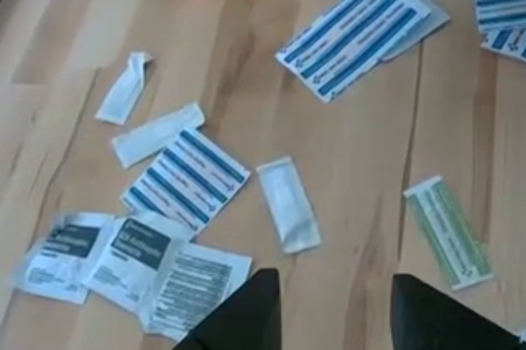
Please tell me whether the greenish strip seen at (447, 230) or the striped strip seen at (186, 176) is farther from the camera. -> striped strip
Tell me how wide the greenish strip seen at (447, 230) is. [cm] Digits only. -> 2.1
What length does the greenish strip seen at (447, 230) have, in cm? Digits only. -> 6.1
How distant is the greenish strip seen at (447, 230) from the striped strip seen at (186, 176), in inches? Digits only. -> 6.2
